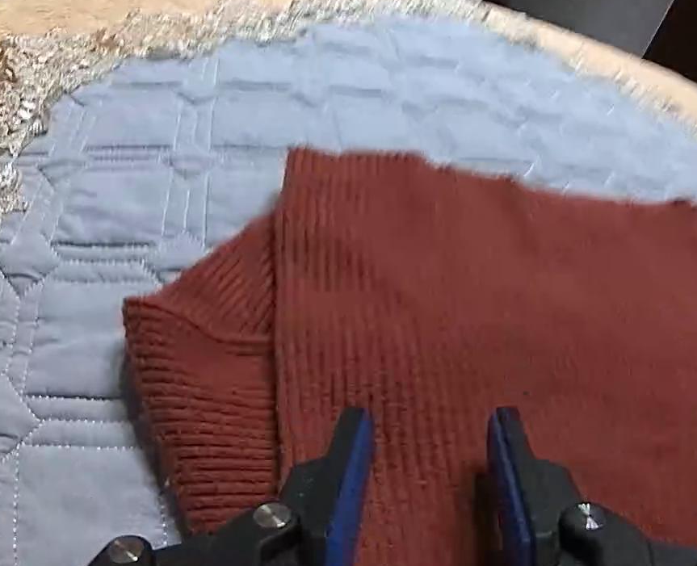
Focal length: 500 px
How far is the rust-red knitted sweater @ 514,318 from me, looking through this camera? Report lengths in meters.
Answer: I'd say 0.170 m.
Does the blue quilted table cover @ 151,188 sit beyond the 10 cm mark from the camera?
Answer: yes
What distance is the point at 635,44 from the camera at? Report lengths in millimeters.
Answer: I'd estimate 1934 mm.
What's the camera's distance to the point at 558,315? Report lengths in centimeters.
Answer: Its depth is about 17.6 cm.
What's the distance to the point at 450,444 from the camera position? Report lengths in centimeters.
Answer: The camera is 13.4 cm from the point at 450,444.
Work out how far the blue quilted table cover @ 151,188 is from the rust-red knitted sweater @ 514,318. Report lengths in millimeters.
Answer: Estimated: 153 mm.
